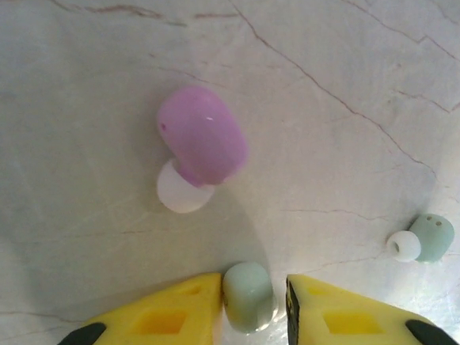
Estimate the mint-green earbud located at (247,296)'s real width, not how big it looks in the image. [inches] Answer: 0.6 in
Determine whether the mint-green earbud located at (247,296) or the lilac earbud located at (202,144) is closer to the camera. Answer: the lilac earbud
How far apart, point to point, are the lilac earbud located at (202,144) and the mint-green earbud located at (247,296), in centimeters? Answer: 4.7 cm
